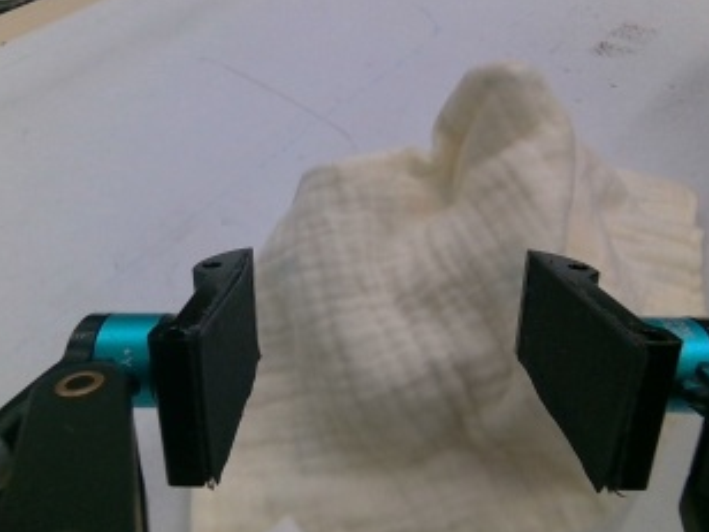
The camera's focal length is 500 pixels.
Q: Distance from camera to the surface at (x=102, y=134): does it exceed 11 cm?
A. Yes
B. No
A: A
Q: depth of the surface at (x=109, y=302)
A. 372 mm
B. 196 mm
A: B
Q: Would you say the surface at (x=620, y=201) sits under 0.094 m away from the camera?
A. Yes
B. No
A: B
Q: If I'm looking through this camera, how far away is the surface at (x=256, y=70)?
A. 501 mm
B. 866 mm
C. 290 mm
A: C
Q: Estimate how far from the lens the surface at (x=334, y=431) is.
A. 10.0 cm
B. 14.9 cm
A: B
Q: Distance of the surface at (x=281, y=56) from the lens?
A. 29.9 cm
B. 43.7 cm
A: A
